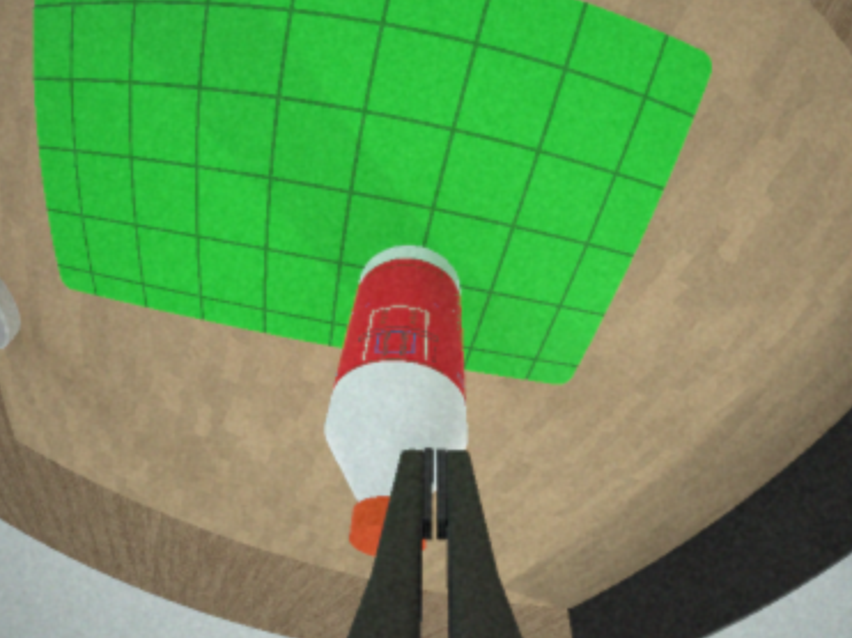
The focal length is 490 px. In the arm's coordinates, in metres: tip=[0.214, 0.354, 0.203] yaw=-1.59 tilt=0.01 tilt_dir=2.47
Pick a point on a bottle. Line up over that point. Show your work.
Bottle: pixel (396, 379)
Going straight down, the gripper lands at: (439, 167)
Gap right in the picture ≈ -0.017 m
Gap up in the picture ≈ -0.050 m
Picture right, in the arm's axes = (cos(yaw), sin(yaw)) = (cos(-1.59), sin(-1.59)) = (-0.019, -1.000)
Picture up, in the arm's axes = (-sin(yaw), cos(yaw)) = (1.000, -0.019)
Move = gap right × picture right + gap up × picture up = -0.017 × (-0.019, -1.000) + (-0.050) × (1.000, -0.019) = (-0.050, 0.018) m
Target = tip + move = (0.214, 0.354) + (-0.050, 0.018) = (0.164, 0.372) m
Distance to move = √((-0.050)² + 0.018²) = 0.053 m
Already lined up (within 0.02 m)? 0.053 ≥ 0.02, so no
